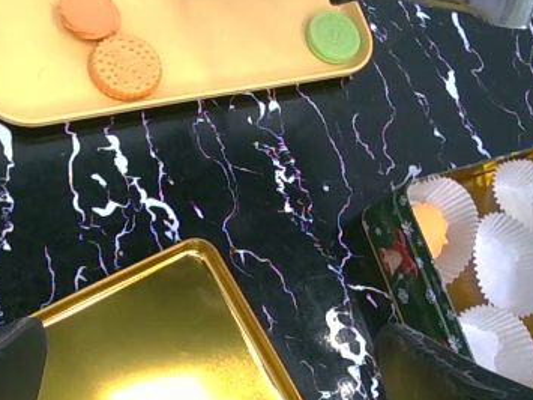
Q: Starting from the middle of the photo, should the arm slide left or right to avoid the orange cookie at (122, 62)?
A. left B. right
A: B.
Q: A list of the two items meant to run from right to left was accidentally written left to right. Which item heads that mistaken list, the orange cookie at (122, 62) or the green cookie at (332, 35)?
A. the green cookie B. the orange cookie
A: B.
